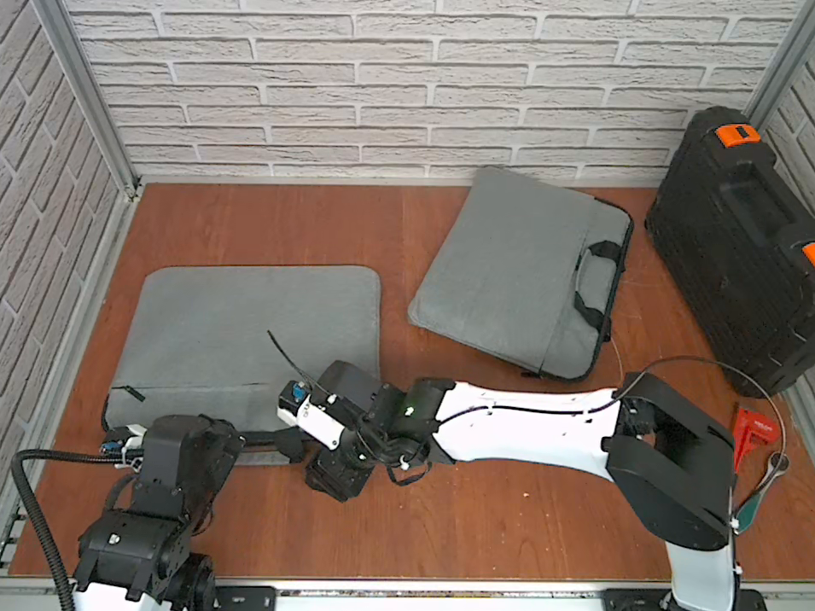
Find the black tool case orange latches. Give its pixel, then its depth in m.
(765, 283), 0.842 m
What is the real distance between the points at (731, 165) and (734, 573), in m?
0.54
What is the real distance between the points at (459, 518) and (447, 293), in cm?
34.6
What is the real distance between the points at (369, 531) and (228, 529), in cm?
18.8
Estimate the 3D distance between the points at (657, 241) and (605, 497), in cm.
46.8
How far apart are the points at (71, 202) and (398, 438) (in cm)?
75.9
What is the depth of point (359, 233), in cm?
115.1
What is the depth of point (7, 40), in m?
0.88
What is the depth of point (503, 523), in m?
0.83
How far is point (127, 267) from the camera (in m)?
1.10
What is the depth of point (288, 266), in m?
1.11
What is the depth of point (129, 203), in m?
1.25
